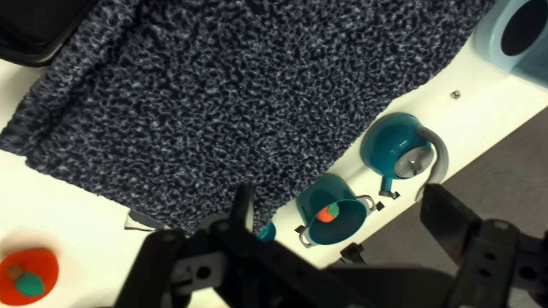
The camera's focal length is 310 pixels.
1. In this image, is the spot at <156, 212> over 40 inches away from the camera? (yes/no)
no
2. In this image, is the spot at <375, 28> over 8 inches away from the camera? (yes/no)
yes
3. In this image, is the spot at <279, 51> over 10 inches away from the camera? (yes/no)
yes
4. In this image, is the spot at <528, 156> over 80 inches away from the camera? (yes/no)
no
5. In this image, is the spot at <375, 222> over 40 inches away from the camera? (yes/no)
no
